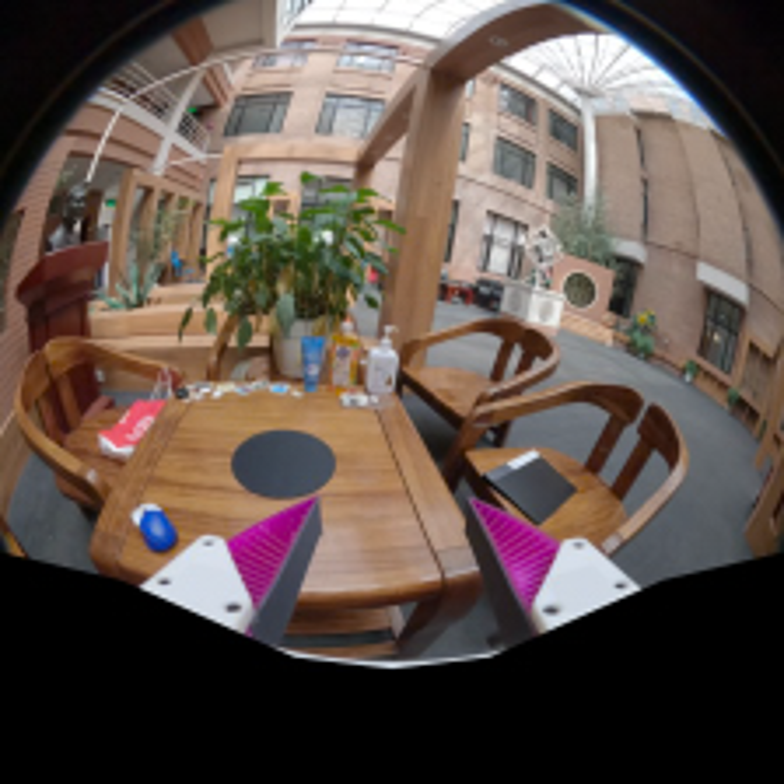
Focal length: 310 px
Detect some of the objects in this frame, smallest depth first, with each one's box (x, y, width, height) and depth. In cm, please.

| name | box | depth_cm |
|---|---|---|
| blue computer mouse | [140, 511, 38, 42] | 31.1 |
| black round mat | [231, 430, 105, 67] | 56.7 |
| wooden armchair | [462, 382, 228, 171] | 76.0 |
| blue tube | [301, 336, 25, 56] | 82.2 |
| yellow bottle | [329, 322, 31, 70] | 83.8 |
| black laptop | [483, 452, 95, 73] | 85.0 |
| white pump bottle | [368, 326, 31, 70] | 87.5 |
| wooden armchair | [399, 315, 161, 112] | 139.4 |

